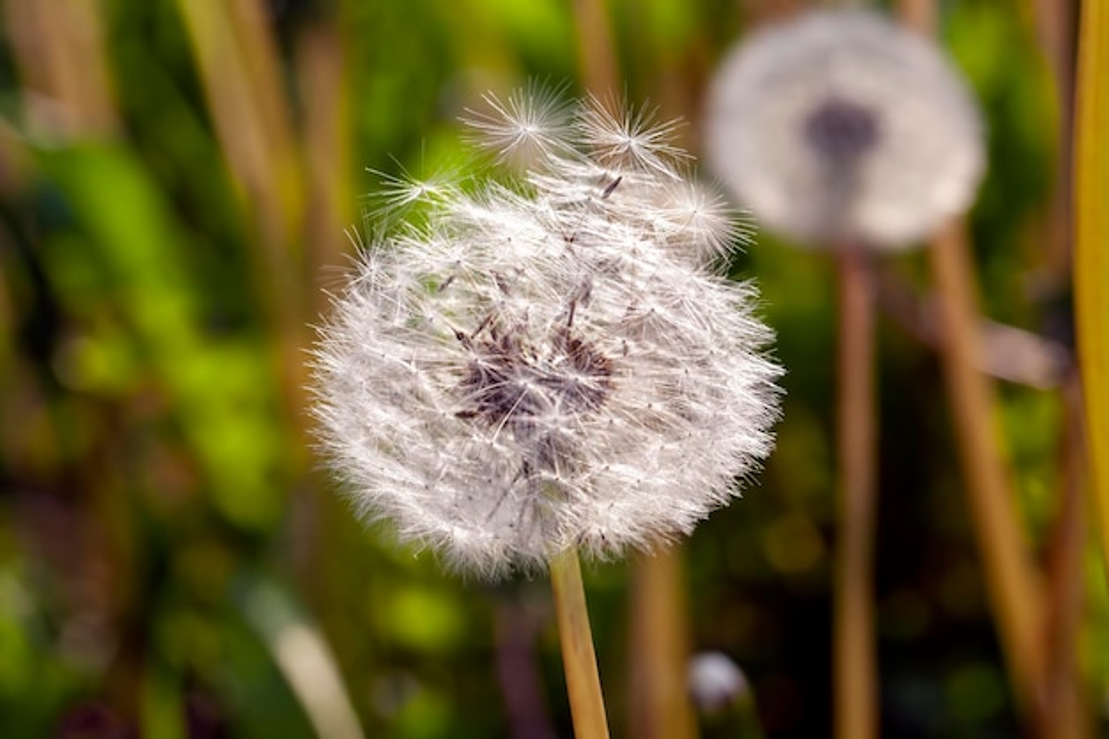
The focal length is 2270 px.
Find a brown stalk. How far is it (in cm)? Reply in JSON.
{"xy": [989, 474], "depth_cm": 33.3}
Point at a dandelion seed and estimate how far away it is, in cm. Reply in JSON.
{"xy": [550, 358], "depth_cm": 20.6}
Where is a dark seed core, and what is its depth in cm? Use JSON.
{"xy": [532, 378], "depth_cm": 20.3}
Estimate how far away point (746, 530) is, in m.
0.433
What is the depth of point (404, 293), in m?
0.219
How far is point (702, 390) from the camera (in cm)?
20.9
